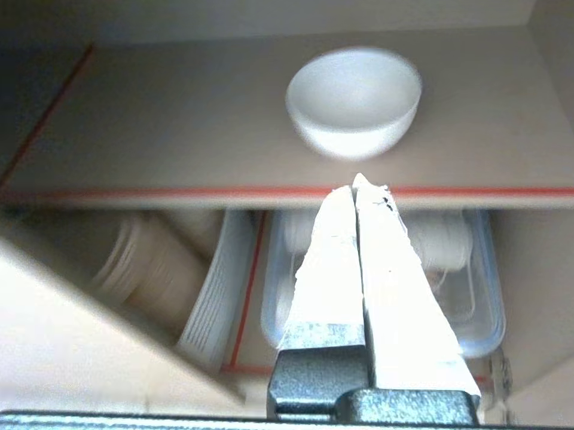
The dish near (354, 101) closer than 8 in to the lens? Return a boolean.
false
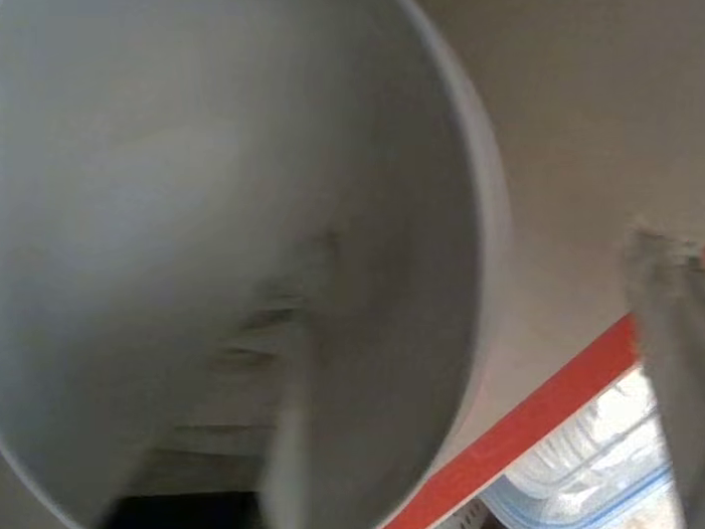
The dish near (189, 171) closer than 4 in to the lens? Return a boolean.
false
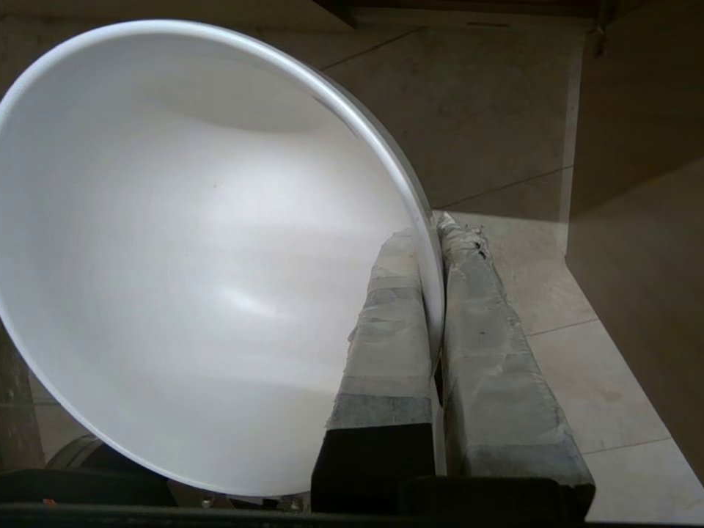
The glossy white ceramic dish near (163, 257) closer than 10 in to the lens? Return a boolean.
true
